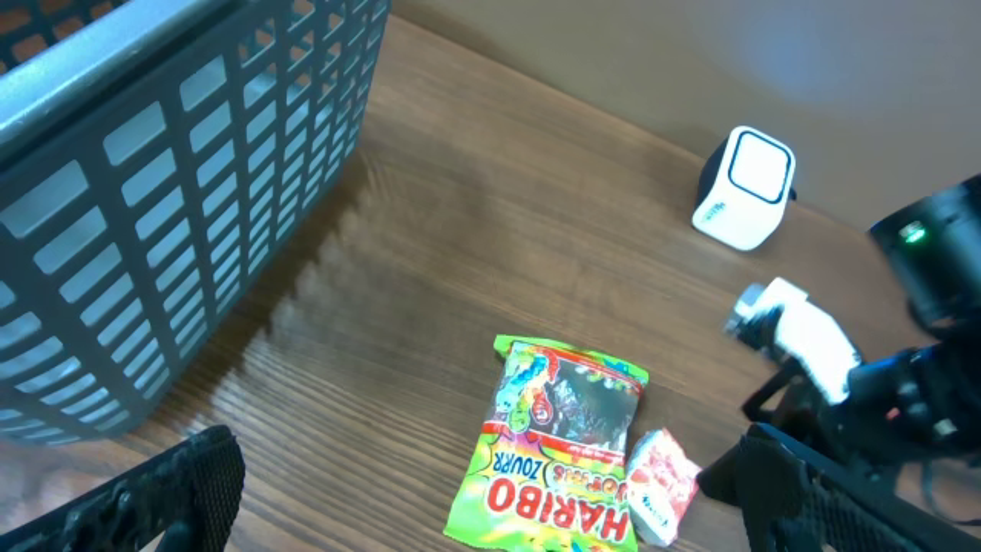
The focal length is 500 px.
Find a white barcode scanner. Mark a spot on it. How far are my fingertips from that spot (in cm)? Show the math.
Where the fingertips would meet: pixel (487, 453), depth ≈ 9.5 cm
White barcode scanner: pixel (747, 174), depth ≈ 57.9 cm
Ahead = object depth - fingertip depth = 57.9 - 9.5 = 48.4 cm
Right of the fingertips ≈ 29.9 cm
Down from the fingertips ≈ -15.4 cm
Straight-line distance = √(ahead² + right² + down²) = √(48.4² + 29.9² + (-15.4)²) = 58.9 cm
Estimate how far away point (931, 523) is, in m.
0.060
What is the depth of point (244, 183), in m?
0.273
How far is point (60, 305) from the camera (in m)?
0.186
